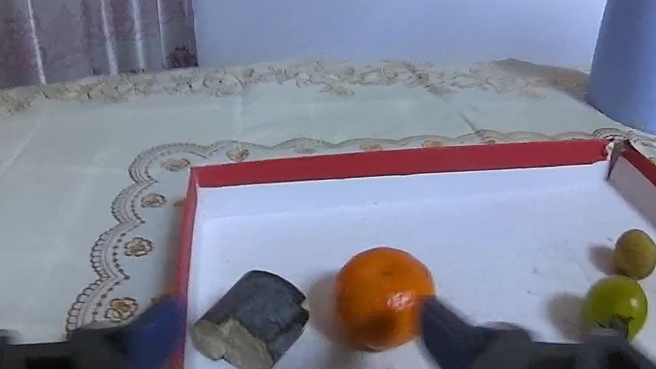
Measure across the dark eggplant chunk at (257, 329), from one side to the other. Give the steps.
Actual span ≈ 3.3 cm
Edges: (223, 295), (283, 354)
Span in the image = √((283 − 223)² + (354 − 295)²) = 84 px
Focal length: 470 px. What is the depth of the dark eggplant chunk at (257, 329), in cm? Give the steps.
Distance = focal length × actual span ÷ span in the image = 470 × 3.3 ÷ 84 = 18.5 cm
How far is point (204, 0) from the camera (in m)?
1.185
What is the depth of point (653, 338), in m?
0.185
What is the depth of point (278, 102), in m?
0.453
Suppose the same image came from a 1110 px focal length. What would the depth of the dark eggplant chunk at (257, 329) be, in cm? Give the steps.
Distance = focal length × actual span ÷ span in the image = 1110 × 3.3 ÷ 84 = 43.6 cm
